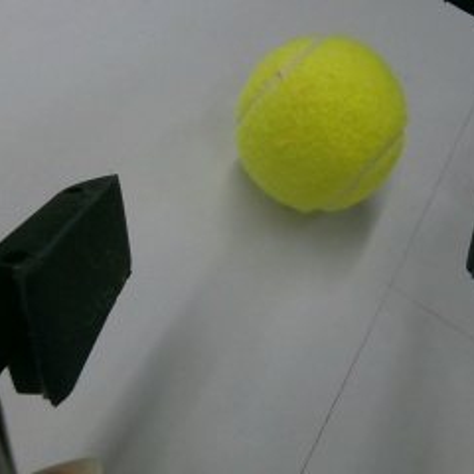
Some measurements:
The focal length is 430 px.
Operator: Judging by the image, how wide do you think the tennis ball is?
(A) 6 cm
(B) 1 cm
(C) 3 cm
Robot: (A)
Operator: How far does the camera sit from the tennis ball?
(A) 14 cm
(B) 22 cm
(C) 35 cm
Robot: (A)
